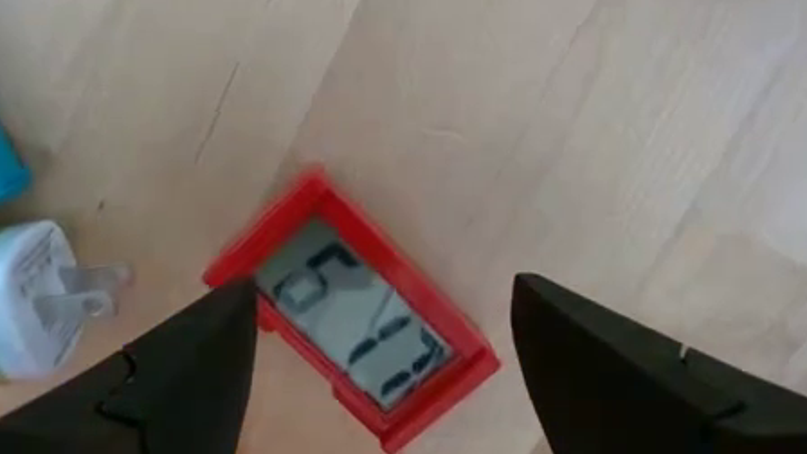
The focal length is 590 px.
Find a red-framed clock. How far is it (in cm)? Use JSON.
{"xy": [353, 330], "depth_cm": 13.8}
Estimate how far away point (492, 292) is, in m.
0.145
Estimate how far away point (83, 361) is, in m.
0.145
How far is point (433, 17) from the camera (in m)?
0.131
